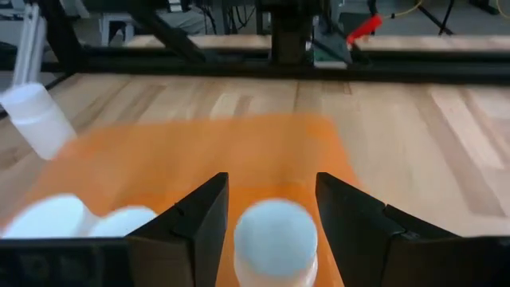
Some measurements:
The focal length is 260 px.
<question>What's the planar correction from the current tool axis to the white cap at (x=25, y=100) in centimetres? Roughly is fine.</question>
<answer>left: 21 / up: 1</answer>
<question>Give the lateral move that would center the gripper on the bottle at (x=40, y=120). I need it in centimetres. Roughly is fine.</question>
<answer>left: 21</answer>
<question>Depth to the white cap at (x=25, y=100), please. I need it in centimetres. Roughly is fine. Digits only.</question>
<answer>23</answer>
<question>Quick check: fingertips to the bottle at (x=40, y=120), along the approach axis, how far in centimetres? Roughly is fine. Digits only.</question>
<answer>14</answer>
